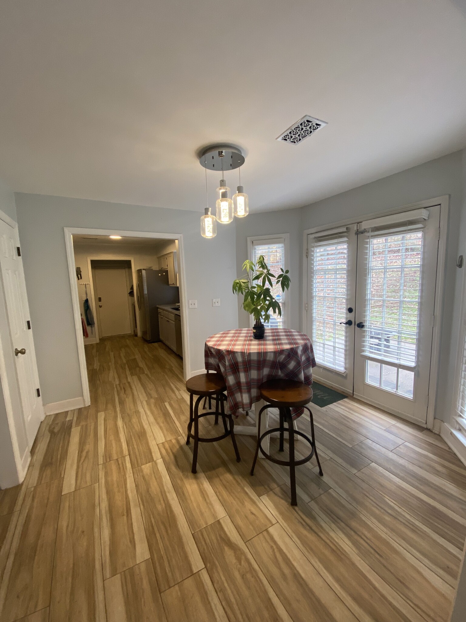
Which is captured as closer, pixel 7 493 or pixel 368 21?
pixel 368 21

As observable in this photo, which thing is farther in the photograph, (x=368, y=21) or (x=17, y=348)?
(x=17, y=348)

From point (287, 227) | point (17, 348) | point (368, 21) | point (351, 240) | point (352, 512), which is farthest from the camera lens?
point (287, 227)

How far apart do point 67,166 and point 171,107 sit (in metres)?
1.19

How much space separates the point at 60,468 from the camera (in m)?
1.92

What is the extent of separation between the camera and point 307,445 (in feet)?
6.81

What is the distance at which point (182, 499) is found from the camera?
5.26 ft

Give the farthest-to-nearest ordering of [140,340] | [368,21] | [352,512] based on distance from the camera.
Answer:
[140,340], [352,512], [368,21]

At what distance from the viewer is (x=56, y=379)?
273 centimetres

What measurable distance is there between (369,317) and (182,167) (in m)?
2.35

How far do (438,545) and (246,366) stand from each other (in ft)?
4.59

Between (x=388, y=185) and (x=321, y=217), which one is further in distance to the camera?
(x=321, y=217)

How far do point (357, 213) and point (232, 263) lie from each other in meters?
1.73

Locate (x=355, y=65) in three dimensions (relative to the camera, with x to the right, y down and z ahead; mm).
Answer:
(560, -1123, 1104)

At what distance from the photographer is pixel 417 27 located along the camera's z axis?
3.09 feet

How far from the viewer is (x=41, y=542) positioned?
4.47ft

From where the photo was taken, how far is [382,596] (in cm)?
108

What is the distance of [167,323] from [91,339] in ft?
7.20

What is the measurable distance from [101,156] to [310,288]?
270cm

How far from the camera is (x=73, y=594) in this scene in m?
1.12

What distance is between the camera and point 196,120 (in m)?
1.44

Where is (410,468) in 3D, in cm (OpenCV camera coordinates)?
(132, 117, 179)

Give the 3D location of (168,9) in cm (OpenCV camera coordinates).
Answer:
(-23, -106, 85)
